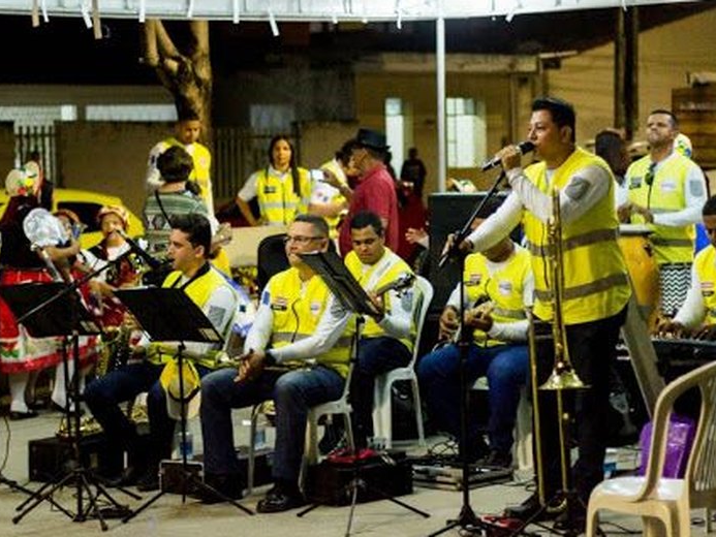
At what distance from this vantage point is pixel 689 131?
18.3 meters

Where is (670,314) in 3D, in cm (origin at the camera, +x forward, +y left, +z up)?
(1007, -182, -27)

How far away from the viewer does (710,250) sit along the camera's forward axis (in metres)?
8.66

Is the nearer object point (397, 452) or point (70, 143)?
point (397, 452)

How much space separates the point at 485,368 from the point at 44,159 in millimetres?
13865

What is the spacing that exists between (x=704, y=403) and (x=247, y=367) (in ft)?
9.24

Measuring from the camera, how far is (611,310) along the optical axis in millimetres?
7550

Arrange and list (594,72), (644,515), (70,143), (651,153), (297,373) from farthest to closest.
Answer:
(594,72)
(70,143)
(651,153)
(297,373)
(644,515)

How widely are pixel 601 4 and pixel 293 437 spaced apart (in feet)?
12.9

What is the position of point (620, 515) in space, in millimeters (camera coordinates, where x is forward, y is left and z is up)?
(8276, -1259, -1188)

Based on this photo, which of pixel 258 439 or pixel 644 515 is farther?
pixel 258 439

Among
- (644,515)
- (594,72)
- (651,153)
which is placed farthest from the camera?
(594,72)

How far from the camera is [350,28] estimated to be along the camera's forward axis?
2548 cm

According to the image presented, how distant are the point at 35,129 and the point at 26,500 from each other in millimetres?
14270

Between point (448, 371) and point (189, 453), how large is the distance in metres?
1.58

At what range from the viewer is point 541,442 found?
7712 mm

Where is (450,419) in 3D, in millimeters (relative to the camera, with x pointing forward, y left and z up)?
(9467, -510, -831)

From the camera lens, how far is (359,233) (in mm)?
9633

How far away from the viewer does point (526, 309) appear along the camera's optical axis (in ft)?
29.5

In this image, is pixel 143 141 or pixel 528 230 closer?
pixel 528 230

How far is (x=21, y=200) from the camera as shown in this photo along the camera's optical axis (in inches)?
462

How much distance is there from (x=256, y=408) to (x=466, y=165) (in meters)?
17.9

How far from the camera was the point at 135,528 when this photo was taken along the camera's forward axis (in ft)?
27.6
